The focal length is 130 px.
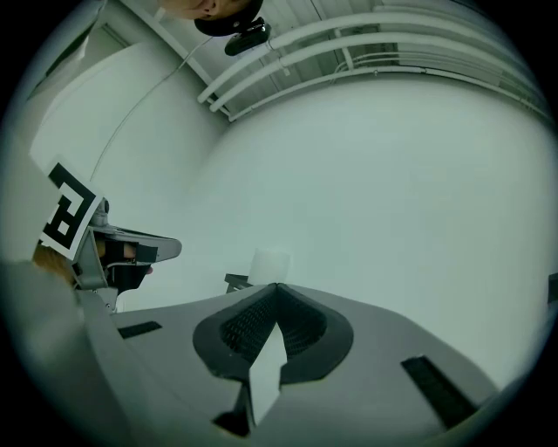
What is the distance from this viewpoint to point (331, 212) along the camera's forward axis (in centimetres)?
35.8

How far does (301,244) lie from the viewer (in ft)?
1.192

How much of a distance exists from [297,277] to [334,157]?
1.379ft

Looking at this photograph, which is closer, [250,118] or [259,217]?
[259,217]

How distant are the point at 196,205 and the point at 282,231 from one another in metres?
0.736

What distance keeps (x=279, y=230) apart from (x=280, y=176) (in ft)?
0.769

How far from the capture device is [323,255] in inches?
12.71

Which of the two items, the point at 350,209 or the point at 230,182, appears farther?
the point at 230,182

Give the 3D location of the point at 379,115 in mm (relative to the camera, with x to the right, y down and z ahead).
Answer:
(441, -473, 408)

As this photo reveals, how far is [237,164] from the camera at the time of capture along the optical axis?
0.762m

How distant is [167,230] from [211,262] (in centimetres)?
83.2

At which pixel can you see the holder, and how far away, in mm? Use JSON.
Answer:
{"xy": [236, 282], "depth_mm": 299}

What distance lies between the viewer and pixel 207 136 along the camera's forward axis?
1.212 metres

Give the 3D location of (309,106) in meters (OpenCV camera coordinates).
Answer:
(0.190, -0.750, 0.689)

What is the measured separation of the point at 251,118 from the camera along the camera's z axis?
3.584 ft

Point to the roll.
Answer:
(269, 264)

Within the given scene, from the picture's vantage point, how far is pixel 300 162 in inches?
19.71

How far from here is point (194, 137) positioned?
110.0 centimetres

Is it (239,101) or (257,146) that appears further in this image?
(239,101)
